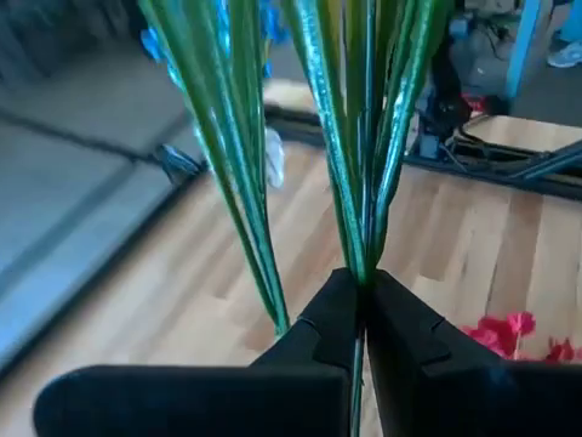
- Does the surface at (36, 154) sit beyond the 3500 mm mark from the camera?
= Nope
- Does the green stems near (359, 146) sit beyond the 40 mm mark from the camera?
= Yep
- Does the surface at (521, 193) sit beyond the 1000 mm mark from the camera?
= Nope
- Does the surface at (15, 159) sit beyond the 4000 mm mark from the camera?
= Nope
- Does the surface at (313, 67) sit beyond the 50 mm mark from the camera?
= Yep
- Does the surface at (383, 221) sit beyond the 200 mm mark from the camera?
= Nope
